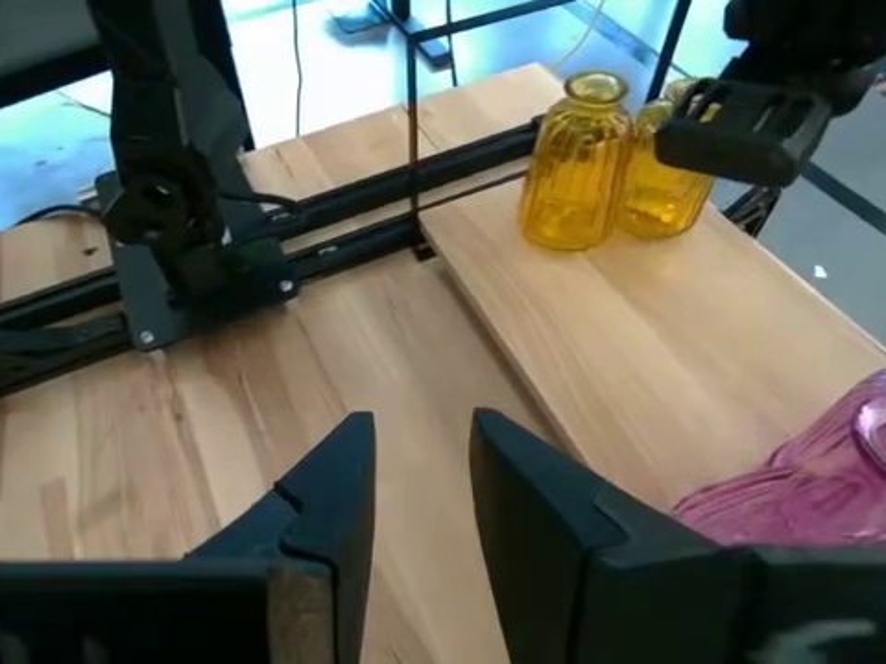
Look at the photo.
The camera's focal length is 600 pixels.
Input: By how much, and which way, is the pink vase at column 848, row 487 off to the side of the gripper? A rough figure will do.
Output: right 6in
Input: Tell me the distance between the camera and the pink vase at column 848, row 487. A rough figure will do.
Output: 8in
